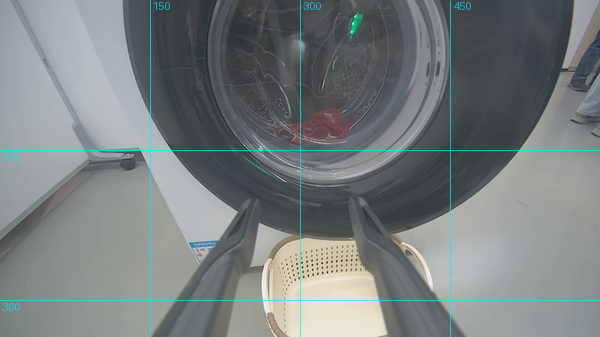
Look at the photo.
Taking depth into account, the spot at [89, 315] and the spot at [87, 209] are 14.3 inches apart.
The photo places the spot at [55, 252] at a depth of 22.1 inches.
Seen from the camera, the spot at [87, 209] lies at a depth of 26.8 inches.
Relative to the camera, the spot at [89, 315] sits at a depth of 17.6 inches.
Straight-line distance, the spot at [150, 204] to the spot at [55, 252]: 9.6 inches.
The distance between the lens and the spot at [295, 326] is 15.9 inches.
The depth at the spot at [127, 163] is 33.4 inches.
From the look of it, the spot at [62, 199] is 28.2 inches from the camera.
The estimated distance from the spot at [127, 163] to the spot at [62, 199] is 8.6 inches.
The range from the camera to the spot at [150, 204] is 27.6 inches.
